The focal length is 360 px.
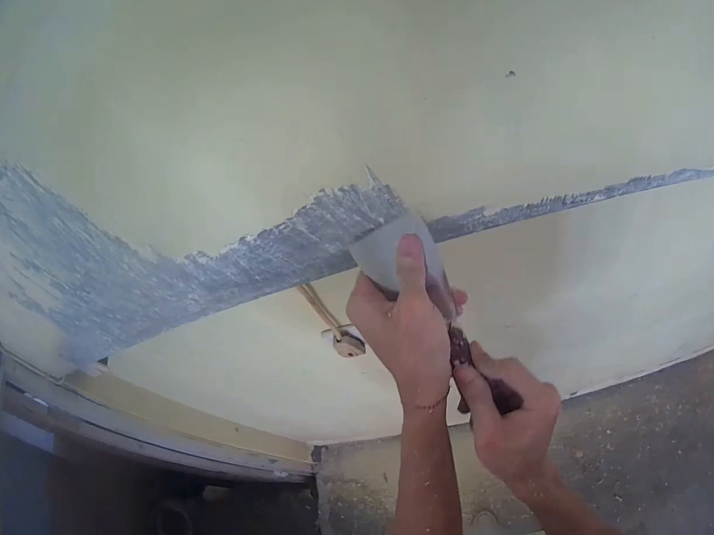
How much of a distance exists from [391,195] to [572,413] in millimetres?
1294

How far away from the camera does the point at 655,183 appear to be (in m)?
0.219

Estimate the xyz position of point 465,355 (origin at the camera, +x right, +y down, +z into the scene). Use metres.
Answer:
(0.083, 0.069, 0.263)

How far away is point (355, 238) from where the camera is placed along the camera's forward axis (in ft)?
0.940

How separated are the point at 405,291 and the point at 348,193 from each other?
0.265ft

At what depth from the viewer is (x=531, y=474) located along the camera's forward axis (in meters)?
0.229

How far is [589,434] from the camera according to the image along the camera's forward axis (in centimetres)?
102.9

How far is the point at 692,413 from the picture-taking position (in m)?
0.847

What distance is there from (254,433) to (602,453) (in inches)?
52.22

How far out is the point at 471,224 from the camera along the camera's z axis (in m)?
0.275

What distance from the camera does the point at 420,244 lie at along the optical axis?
26.4 cm

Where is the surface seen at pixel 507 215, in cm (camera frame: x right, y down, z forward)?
(11.8, -4.3, 26.6)

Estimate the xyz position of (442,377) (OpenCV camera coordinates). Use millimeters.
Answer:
(60, 80, 246)

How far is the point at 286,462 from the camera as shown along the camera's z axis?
1.421 meters

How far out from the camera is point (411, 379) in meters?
0.243
